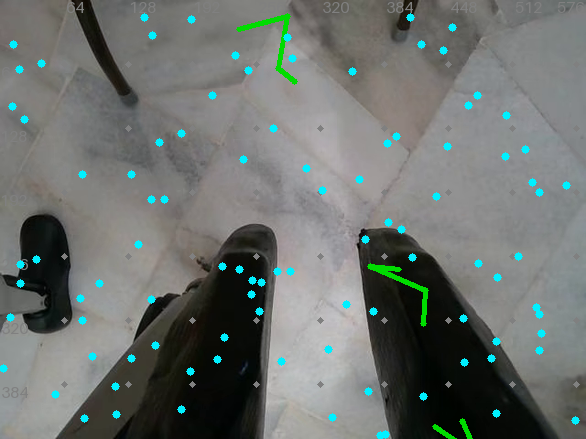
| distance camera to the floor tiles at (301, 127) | 63 cm. |
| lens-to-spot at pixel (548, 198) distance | 67 cm. |
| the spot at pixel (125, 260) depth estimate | 63 cm. |
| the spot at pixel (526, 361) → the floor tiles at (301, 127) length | 61 cm. |
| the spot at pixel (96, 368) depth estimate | 64 cm. |
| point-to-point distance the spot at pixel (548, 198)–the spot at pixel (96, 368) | 86 cm. |
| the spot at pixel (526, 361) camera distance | 70 cm. |
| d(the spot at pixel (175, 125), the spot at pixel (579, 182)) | 73 cm. |
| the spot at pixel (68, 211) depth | 63 cm. |
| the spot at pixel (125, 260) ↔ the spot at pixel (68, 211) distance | 13 cm. |
